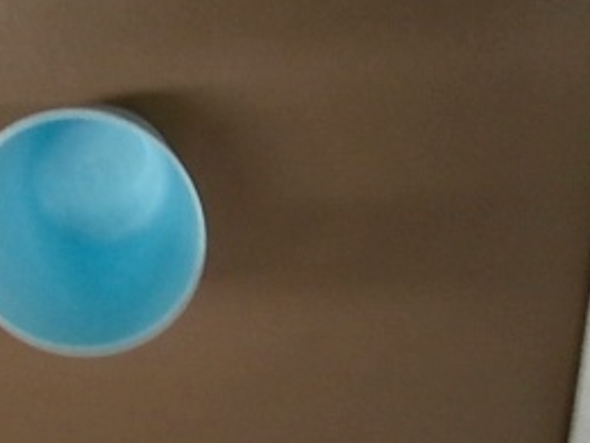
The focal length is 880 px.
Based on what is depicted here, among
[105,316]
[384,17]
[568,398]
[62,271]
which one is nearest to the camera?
[105,316]

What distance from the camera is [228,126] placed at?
0.337 metres

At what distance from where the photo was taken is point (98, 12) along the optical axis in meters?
0.319

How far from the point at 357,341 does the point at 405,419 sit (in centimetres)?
4.1

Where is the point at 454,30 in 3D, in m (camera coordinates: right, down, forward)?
(0.057, -0.069, 0.338)

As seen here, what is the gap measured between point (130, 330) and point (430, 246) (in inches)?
5.38

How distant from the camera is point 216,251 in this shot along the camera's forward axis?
349 millimetres

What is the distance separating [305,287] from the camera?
1.174 ft

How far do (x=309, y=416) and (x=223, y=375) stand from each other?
1.61 inches

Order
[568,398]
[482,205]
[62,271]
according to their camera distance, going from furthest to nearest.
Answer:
[568,398], [482,205], [62,271]

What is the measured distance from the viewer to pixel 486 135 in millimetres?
350

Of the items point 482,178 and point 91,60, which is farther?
point 482,178

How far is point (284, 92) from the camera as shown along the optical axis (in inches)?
13.24

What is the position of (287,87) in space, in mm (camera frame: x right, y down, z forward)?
(-4, -50, 336)

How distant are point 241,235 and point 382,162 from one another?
0.198 ft

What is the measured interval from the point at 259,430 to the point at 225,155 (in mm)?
118

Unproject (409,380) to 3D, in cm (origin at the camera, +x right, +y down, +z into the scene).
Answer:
(4.6, 6.6, 37.4)

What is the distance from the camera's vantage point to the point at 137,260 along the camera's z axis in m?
0.323

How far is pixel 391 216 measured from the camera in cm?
35.4

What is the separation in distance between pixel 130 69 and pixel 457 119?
0.407ft

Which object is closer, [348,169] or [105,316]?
[105,316]

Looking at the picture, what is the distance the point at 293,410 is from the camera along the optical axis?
371 mm
